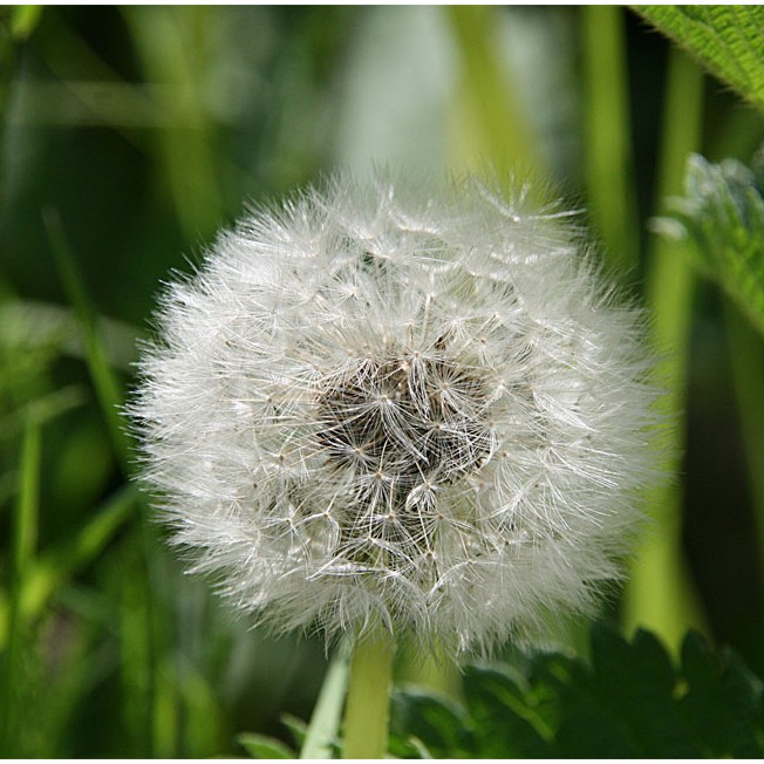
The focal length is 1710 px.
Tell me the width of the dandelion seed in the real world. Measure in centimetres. roughly 4.4 cm
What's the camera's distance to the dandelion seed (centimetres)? roughly 14.3 cm
